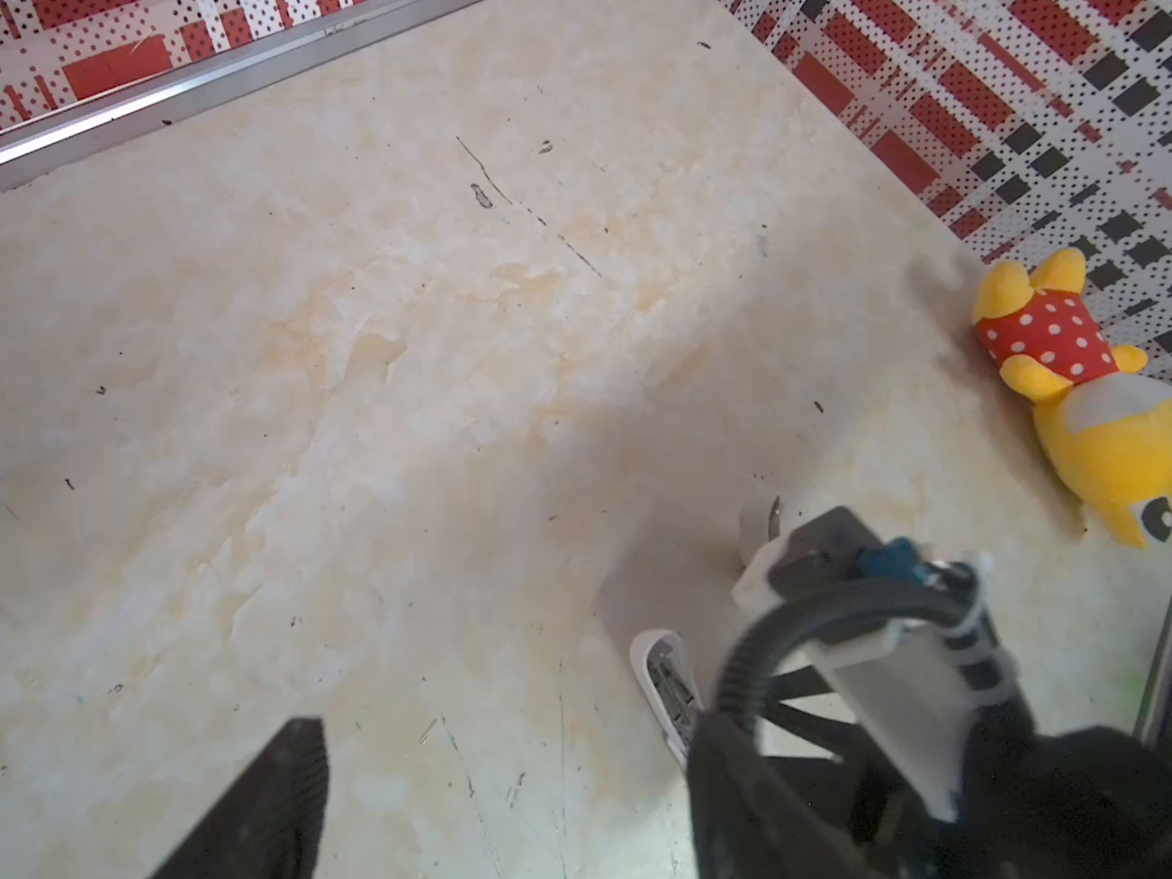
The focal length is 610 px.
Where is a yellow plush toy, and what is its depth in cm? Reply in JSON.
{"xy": [1125, 432], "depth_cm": 42.3}
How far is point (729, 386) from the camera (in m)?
0.433
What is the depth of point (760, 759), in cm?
8.3
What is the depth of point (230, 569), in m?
0.306
